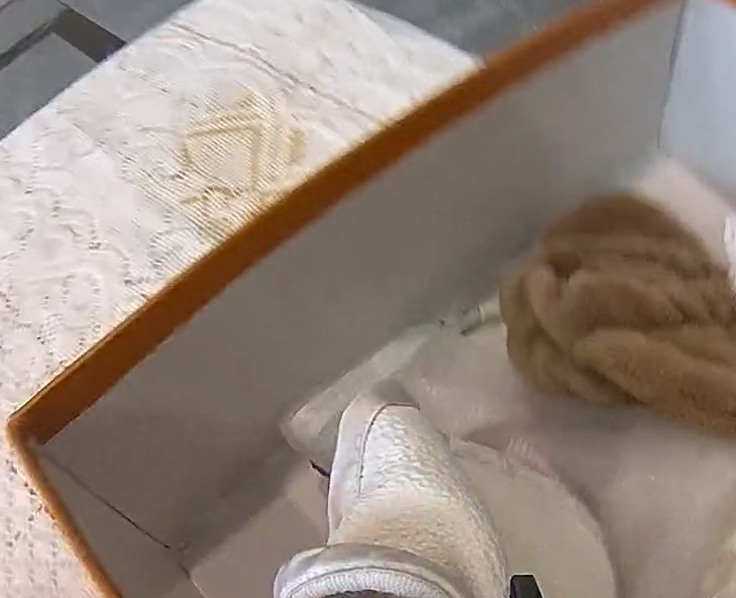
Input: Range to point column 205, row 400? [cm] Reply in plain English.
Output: About 22.8cm.
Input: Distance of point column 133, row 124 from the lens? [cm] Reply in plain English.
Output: About 38.9cm from the camera.
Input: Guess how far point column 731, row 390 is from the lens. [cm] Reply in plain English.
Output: I'd estimate 22.2cm.
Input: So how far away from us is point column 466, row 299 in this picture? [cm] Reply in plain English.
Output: Somewhere near 29.4cm.
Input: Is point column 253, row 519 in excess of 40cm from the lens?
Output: nope
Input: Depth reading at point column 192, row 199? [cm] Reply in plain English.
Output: Its depth is about 34.9cm.
